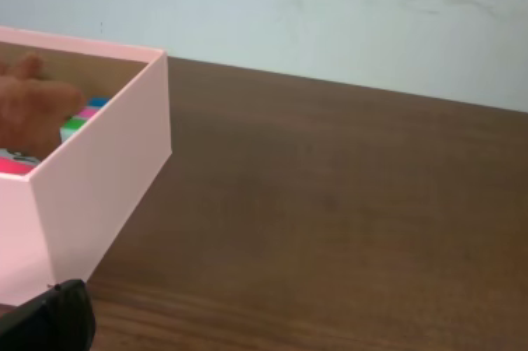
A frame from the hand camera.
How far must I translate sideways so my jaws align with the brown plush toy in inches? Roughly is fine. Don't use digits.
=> Nine inches to the left
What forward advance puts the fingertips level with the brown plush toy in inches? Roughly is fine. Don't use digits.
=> Nine inches
